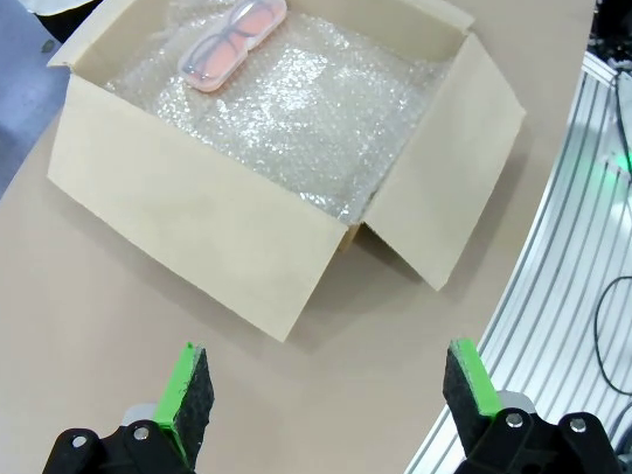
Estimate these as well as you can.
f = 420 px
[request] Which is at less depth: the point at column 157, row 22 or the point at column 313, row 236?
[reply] That's the point at column 313, row 236.
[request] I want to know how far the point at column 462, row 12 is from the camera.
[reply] Maybe 44.5 centimeters.
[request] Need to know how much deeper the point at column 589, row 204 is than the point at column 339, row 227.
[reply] 28.1 centimeters farther.
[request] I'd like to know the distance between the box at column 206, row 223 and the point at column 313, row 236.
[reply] approx 10.2 centimeters
